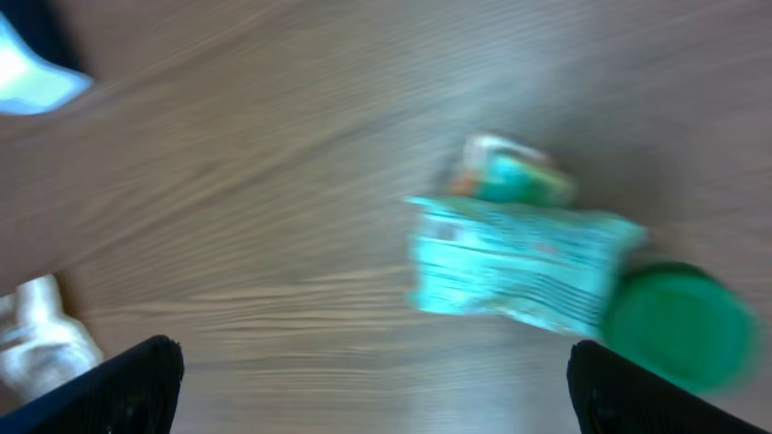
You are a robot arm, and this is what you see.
> Along the gripper's pointing direction, would the green-lidded jar at (679, 326) lie beyond a 4 centimeters advance?
yes
> If you want to line up with the green-lidded jar at (679, 326), is it a left or a right move?
right
